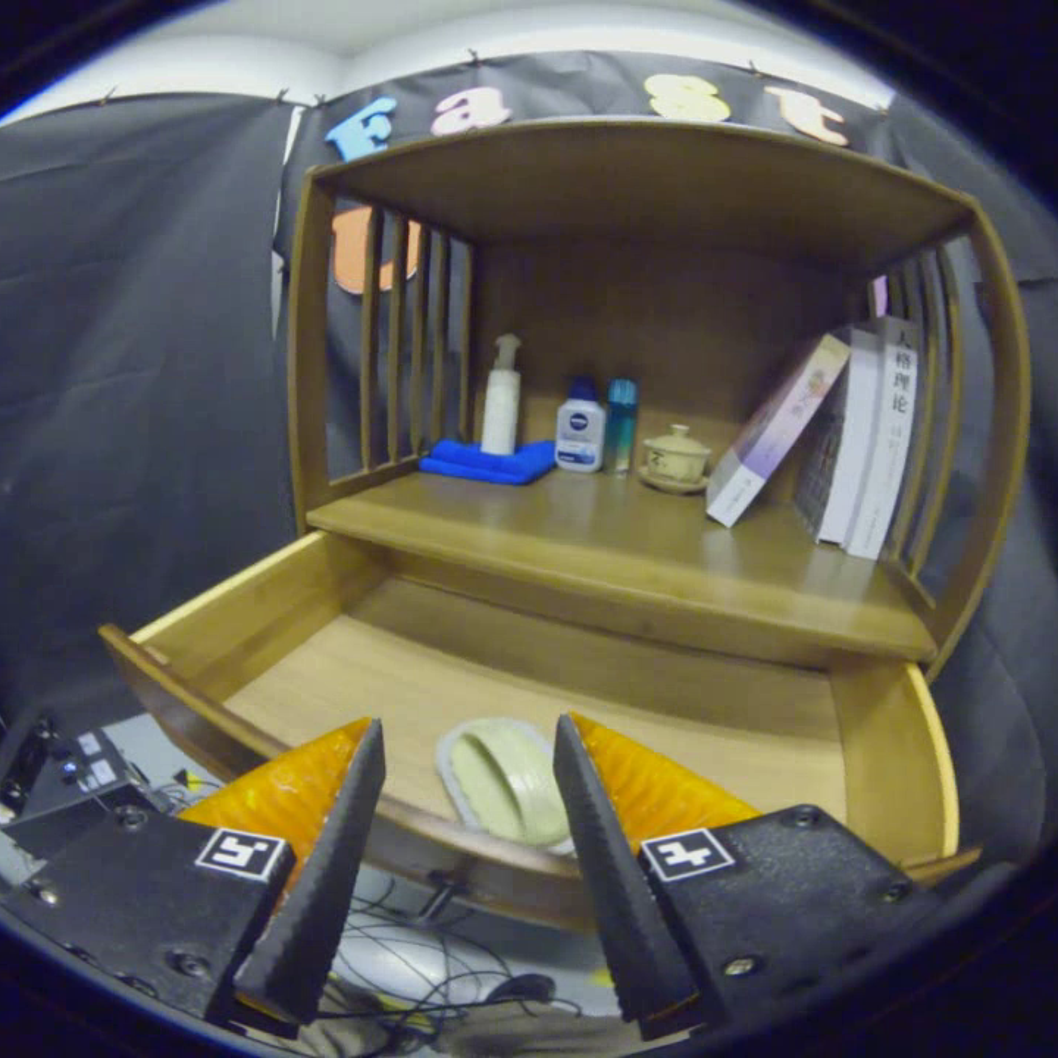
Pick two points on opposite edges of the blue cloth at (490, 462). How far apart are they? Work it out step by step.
True span ≈ 15.9 cm
Opposite edges: (420, 462), (553, 462)
Span in the image = 553 - 420 = 133 px
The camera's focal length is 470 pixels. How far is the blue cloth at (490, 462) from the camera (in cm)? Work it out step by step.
Distance from the camera = focal length * true span / span in the image = 470 * 15.9 / 133 = 56.2 cm
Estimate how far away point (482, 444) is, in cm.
62.2
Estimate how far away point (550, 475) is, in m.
0.571
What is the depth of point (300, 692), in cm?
34.7
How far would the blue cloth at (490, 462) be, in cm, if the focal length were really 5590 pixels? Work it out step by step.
Distance from the camera = focal length * true span / span in the image = 5590 * 15.9 / 133 = 668.3 cm
